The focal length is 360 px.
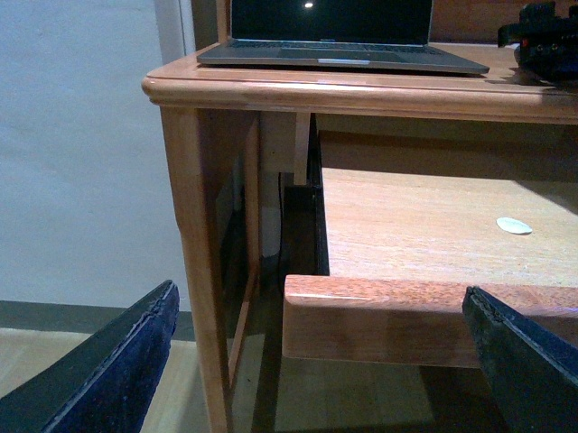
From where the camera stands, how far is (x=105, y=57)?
1.898 feet

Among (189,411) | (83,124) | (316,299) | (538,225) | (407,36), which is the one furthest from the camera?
(189,411)

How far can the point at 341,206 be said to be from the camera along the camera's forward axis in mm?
296

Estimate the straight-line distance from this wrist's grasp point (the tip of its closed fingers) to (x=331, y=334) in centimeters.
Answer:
9.7

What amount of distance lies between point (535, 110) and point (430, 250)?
183mm

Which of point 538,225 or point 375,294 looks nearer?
point 375,294

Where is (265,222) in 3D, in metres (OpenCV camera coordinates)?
(-0.061, 0.002, 0.988)

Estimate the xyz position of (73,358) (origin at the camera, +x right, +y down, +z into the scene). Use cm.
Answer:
(-4.1, 2.6, 6.9)

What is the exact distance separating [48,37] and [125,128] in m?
0.171

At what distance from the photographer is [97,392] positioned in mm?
65

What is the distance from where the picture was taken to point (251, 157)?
33.22 inches

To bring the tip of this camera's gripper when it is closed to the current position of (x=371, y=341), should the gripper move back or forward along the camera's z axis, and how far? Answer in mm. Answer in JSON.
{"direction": "forward", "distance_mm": 89}

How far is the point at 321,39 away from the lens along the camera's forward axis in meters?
0.534

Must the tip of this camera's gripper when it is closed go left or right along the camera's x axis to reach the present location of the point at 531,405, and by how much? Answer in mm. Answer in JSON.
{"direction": "right", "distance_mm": 44}

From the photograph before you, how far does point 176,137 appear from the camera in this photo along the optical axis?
34.6 cm

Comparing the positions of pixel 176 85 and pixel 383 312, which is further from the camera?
pixel 176 85

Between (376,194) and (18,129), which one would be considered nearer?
(376,194)

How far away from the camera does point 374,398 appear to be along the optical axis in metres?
0.853

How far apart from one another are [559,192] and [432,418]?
0.680 meters

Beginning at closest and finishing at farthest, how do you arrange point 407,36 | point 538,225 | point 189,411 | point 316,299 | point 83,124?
point 316,299 → point 538,225 → point 407,36 → point 83,124 → point 189,411

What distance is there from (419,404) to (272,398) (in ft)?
1.137

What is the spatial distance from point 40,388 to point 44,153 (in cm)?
74.7

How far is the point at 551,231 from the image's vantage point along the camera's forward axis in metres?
0.277

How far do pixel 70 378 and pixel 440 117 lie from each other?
0.337 m

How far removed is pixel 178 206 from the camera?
1.285 feet

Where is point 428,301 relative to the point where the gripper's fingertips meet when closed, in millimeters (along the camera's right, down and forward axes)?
(61, 19, 79)

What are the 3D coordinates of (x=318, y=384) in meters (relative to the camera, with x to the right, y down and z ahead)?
(0.073, 0.397, 0.874)
